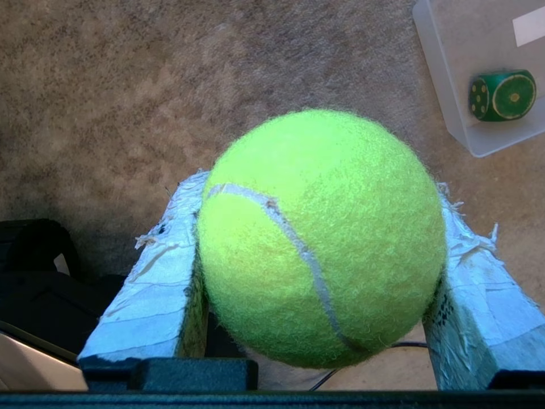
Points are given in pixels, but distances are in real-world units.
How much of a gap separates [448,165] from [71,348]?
0.445m

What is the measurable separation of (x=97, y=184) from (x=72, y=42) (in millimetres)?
170

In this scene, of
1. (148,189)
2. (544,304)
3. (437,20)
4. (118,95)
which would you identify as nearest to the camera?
(437,20)

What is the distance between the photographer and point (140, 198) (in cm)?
48.3

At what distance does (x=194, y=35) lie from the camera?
1.366ft

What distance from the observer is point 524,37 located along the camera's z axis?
40.4cm

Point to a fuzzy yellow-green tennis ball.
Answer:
[319, 238]

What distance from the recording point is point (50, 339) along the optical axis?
0.919 feet

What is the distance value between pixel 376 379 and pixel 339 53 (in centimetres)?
48.0

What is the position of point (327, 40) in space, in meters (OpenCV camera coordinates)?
(0.063, -0.185, 0.413)

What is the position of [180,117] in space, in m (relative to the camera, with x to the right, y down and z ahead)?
(-0.112, -0.106, 0.447)

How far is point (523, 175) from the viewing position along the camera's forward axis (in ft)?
1.497

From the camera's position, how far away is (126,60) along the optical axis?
42.8 centimetres

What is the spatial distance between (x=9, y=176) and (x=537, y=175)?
0.682 metres

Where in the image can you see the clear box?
(441, 85)

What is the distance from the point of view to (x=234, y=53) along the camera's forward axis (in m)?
0.421

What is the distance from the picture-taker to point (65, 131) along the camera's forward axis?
45.8 cm

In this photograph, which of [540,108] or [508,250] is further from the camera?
[508,250]

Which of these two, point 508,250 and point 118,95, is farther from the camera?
point 508,250
